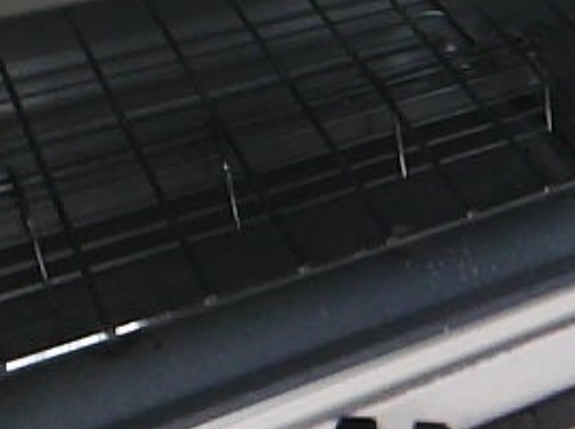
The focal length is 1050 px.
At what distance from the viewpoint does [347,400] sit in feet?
0.821

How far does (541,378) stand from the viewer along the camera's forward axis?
24.2 cm

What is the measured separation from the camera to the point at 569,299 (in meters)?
0.268

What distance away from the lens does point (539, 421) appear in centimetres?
25.0

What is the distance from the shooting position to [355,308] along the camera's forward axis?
0.928ft

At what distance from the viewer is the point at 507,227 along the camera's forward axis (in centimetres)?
30.1

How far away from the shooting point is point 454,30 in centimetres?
37.5

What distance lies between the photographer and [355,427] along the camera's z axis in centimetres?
11.3
